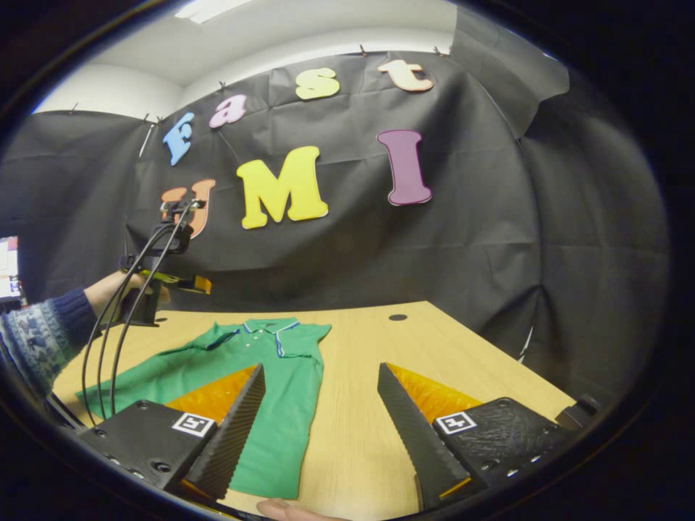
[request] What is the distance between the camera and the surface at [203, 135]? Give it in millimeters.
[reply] Around 841 mm.
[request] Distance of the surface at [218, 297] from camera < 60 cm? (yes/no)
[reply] No
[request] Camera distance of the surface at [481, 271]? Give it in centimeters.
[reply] The camera is 66.5 cm from the surface at [481, 271].
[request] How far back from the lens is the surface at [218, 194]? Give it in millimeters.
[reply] Depth: 837 mm.
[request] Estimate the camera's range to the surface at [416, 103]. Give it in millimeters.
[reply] It's about 688 mm away.
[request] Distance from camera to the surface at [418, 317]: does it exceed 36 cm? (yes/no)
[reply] Yes
